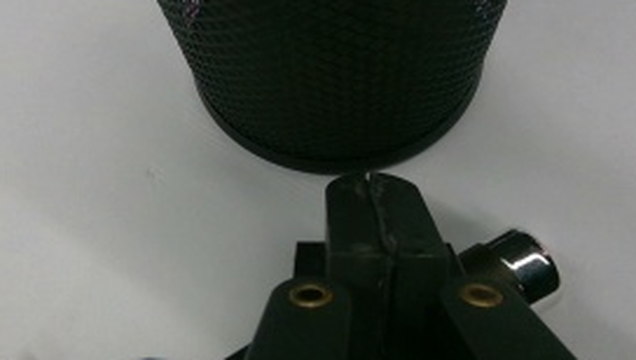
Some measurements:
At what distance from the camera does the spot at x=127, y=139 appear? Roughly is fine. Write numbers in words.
Fourteen centimetres

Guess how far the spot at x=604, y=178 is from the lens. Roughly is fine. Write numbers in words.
Thirteen centimetres

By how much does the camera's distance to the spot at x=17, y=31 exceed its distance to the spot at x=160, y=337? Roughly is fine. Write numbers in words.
Four centimetres

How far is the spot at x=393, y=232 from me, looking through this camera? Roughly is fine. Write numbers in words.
Seven centimetres

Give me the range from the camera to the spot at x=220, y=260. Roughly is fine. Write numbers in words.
Thirteen centimetres

